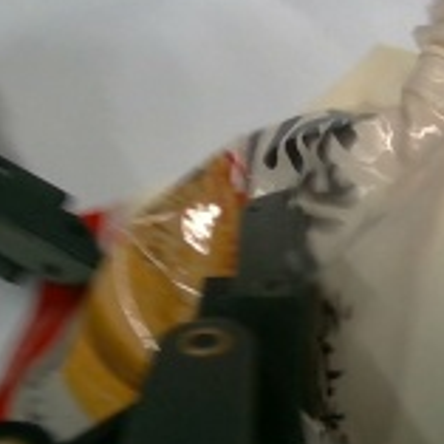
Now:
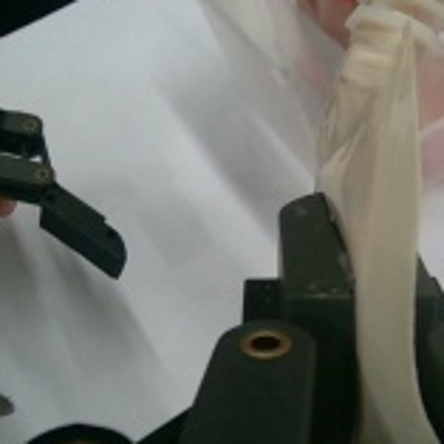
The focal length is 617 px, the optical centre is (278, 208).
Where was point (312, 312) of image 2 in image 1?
on the gripper
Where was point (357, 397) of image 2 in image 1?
on the gripper
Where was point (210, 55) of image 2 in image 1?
out of view
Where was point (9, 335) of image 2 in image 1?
out of view
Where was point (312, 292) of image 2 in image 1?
on the gripper
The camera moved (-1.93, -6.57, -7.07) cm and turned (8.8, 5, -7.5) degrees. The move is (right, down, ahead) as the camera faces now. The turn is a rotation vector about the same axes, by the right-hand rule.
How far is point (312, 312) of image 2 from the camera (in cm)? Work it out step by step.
Match in image 1: it moves with the camera, so can't triangulate
Depth by eye ≈ 7.9 cm
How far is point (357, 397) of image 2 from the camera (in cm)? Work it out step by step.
Match in image 1: it moves with the camera, so can't triangulate
Depth by eye ≈ 7.7 cm
